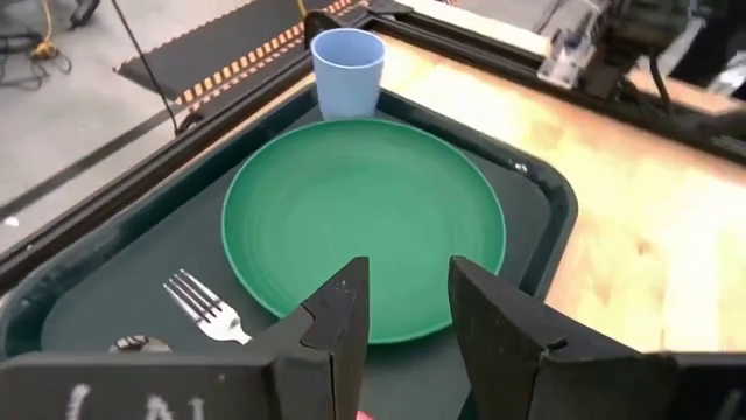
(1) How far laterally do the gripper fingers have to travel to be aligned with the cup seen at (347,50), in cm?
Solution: I'd say 4.3 cm to the left.
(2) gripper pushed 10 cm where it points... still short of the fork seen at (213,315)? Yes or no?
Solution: yes
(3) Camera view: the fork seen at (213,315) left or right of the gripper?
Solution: From what I can see, left.
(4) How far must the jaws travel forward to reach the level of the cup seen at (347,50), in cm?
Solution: 36.0 cm from the fingertips.
